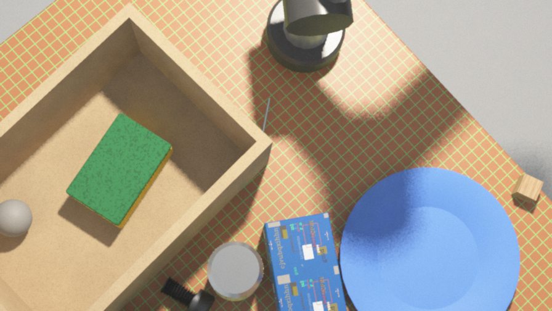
From the viewpoint of this photo, the bolt at (187, 297) is 950 mm away.
The plate at (429, 245) appears at a camera distance of 989 mm.
Along the camera's viewing axis, the sponge at (120, 170) is 954 mm out.
The photo places the surface at (153, 103) at a depth of 1004 mm.
